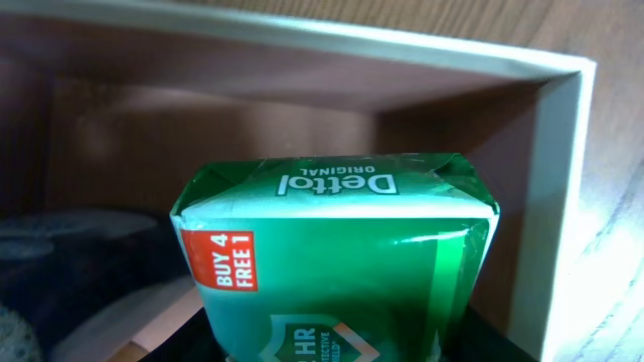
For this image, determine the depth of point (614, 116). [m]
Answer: 0.155 meters
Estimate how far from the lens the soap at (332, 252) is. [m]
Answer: 0.052 meters
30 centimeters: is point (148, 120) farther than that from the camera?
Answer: Nope
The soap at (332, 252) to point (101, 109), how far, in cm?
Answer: 15.9 centimeters
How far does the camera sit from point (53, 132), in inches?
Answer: 6.3 inches
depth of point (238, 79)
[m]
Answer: 0.123 meters
